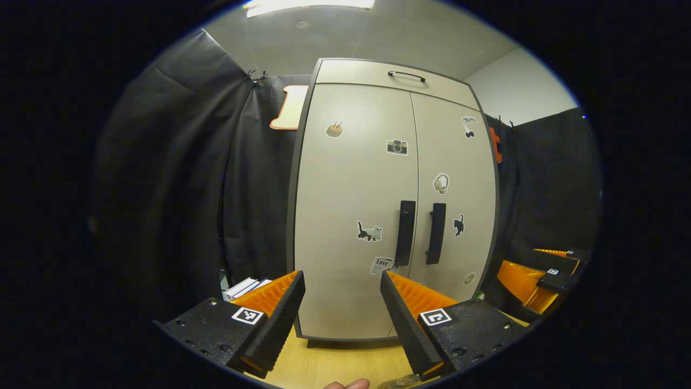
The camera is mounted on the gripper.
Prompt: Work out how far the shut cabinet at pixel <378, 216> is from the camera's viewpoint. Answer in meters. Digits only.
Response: 0.330

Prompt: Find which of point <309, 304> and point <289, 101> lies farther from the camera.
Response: point <289, 101>

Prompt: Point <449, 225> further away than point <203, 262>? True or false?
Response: false

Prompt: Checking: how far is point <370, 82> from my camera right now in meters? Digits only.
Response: 0.350

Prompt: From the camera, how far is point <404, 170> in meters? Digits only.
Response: 0.335

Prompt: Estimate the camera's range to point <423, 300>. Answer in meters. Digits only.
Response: 0.087

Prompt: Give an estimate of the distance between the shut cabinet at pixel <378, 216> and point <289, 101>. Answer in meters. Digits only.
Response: 0.706

